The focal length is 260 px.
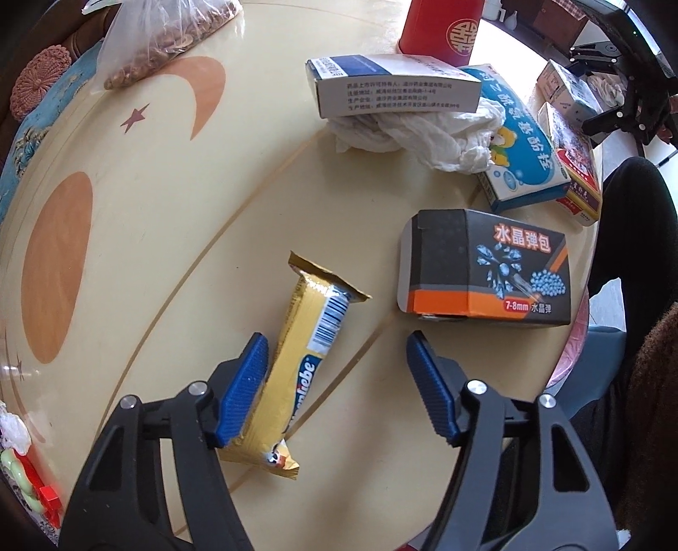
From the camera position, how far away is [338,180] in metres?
0.14

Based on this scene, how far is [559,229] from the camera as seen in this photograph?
0.446ft

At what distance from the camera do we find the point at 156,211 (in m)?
0.14

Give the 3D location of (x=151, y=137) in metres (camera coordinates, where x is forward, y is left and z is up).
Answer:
(0.154, 0.157, 0.113)

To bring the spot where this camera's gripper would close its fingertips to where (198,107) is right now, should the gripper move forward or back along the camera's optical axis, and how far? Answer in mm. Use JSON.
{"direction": "forward", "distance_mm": 28}

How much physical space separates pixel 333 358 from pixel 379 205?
0.275 feet

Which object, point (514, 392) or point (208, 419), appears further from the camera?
point (514, 392)

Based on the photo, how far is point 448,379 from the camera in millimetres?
78

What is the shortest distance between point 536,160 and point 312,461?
21.5cm

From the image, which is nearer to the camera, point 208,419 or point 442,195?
point 208,419

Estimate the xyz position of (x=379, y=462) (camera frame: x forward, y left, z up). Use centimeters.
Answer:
(11.1, -2.1, -10.1)

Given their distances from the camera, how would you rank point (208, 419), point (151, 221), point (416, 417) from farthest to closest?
point (151, 221)
point (416, 417)
point (208, 419)

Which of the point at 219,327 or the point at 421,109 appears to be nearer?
the point at 421,109

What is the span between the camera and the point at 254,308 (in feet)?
0.42

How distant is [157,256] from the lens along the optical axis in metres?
0.13

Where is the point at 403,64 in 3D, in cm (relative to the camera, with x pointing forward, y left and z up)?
(10.1, -3.3, 10.8)

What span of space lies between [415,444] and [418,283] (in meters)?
0.09

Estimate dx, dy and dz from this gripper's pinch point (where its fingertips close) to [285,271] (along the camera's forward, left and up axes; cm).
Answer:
(0.1, 2.7, 3.5)

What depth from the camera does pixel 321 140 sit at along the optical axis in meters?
0.15

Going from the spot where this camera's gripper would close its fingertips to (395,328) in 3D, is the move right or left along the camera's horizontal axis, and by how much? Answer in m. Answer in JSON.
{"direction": "right", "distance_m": 0.028}

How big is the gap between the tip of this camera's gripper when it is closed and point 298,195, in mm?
82

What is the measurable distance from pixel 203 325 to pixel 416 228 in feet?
0.40

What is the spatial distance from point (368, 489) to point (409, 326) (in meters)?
0.10

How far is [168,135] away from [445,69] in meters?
0.20

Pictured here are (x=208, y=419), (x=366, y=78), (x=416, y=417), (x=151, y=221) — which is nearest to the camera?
(x=208, y=419)

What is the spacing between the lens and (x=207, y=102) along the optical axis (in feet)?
0.52

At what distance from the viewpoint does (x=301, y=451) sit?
0.368ft
